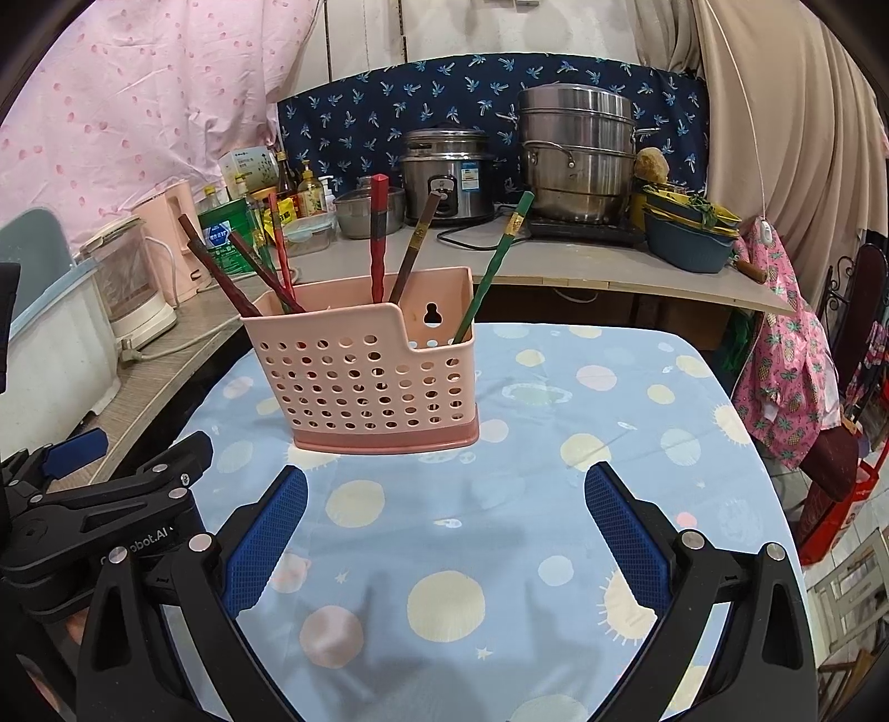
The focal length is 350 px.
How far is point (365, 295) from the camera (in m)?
0.285
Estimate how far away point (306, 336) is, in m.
0.239
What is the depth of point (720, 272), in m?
0.581
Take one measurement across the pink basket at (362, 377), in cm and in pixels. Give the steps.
True size ≈ 15.8 cm
Opposite edges: (355, 278), (373, 453)
Size in the image = √((373 - 355)² + (453 - 278)²) = 176 px
